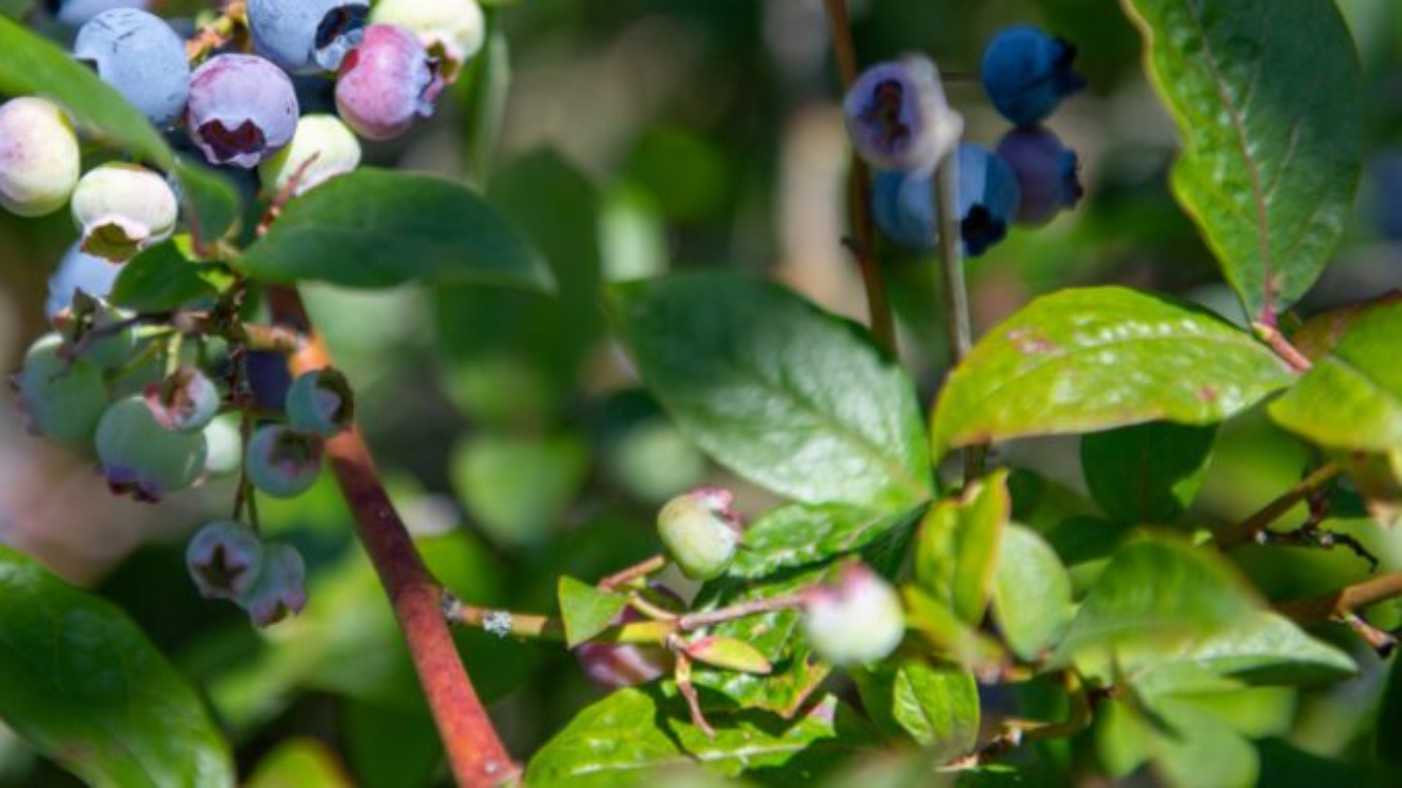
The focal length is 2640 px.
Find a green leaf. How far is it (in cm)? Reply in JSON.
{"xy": [1237, 50], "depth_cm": 25.5}
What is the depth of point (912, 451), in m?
0.270
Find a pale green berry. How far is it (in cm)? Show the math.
Location: (25, 156)
Endpoints: (7, 104), (44, 214)
Apparent span = √((44 − 7)² + (214 − 104)²) = 116 px
True span ≈ 1.1 cm
Depth = focal length × true span / apparent span = 2640 × 1.1 / 116 = 25.0 cm
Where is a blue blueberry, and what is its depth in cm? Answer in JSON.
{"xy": [307, 11], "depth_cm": 24.8}
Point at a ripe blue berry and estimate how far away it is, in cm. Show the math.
Location: (972, 203)
Endpoints: (879, 226), (1018, 185)
Apparent span = √((1018 − 879)² + (226 − 185)²) = 145 px
True span ≈ 1.5 cm
Depth = focal length × true span / apparent span = 2640 × 1.5 / 145 = 27.3 cm
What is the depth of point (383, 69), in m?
0.256
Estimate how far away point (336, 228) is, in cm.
23.7
